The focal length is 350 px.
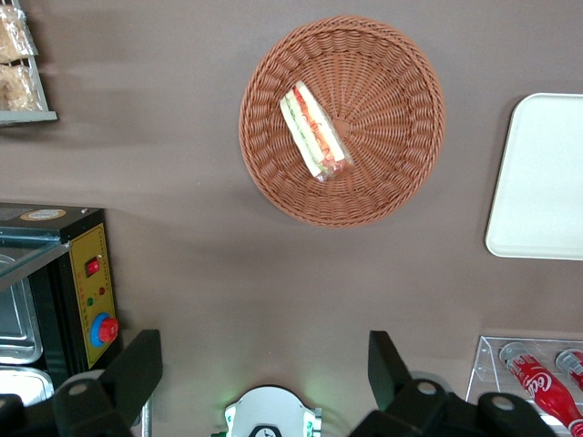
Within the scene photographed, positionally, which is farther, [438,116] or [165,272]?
[165,272]

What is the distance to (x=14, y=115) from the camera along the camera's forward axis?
488 millimetres

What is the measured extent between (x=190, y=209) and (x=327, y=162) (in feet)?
0.916

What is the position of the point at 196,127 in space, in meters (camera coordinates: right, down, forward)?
(-0.157, -0.153, 0.567)

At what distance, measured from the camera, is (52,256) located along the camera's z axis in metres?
0.485

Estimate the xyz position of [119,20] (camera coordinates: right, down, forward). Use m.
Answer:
(-0.260, -0.302, 0.523)

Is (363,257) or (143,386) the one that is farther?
(363,257)

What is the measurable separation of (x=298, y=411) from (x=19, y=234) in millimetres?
568

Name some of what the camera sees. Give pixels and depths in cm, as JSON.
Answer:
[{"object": "sandwich", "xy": [314, 131], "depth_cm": 46.8}, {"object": "cream-white tray", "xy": [543, 177], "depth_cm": 56.7}, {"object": "black appliance", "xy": [73, 282], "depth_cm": 53.5}, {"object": "round reddish-brown basket", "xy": [392, 118], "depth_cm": 53.4}]

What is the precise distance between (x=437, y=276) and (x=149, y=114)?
562 mm

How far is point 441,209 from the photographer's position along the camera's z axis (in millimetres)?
593

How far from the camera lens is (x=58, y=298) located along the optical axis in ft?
1.716

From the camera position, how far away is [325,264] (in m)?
0.633

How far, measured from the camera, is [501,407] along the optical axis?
0.094m

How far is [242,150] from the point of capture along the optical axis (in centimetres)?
52.3

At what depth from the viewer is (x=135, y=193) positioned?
1.988 ft

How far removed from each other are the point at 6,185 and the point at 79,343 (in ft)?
1.003

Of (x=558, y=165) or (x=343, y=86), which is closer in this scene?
(x=343, y=86)
